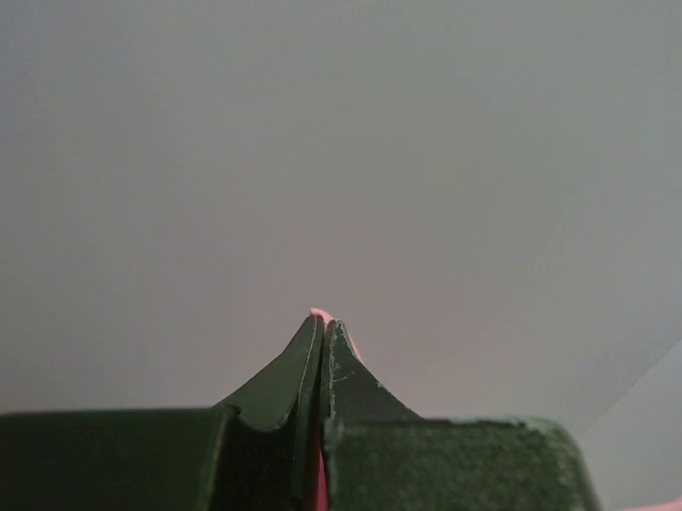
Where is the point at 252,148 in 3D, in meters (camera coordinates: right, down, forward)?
(-0.085, -0.097, 0.366)

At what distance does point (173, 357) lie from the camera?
46.4 cm

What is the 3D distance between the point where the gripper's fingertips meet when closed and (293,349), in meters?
0.038

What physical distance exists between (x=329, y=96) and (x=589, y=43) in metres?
0.262

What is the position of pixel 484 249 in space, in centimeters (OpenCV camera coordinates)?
(16.9, -1.1, 51.3)

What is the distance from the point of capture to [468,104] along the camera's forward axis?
1.314 ft

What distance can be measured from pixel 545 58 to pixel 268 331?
1.332 ft

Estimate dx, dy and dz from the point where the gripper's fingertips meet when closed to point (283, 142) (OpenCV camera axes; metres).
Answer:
(-0.049, -0.129, 0.223)

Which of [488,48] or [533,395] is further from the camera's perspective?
[533,395]

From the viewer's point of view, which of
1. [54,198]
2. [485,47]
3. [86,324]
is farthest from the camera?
[86,324]

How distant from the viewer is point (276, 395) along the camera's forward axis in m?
0.081

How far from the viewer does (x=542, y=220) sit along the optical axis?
1.686ft

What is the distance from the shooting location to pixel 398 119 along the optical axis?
389mm

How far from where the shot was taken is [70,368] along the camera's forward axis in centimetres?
43.4

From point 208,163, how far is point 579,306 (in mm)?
571

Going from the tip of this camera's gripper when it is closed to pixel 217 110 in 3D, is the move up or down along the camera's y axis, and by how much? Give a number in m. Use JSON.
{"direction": "up", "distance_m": 0.147}

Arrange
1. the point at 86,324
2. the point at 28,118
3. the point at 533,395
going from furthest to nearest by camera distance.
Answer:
the point at 533,395 > the point at 86,324 > the point at 28,118

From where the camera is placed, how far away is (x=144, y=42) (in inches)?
11.86

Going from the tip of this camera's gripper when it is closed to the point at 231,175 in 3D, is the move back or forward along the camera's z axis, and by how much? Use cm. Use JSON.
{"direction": "forward", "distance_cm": 22.6}

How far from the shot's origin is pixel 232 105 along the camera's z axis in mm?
342

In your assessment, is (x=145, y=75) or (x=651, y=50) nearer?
(x=145, y=75)

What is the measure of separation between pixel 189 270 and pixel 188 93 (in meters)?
0.170

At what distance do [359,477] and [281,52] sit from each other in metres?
0.355

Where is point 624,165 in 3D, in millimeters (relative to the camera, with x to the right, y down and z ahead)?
(335, -113, 497)

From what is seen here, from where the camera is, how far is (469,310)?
1.861ft

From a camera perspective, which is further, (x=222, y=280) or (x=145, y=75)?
(x=222, y=280)

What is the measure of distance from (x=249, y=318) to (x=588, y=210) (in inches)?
17.30
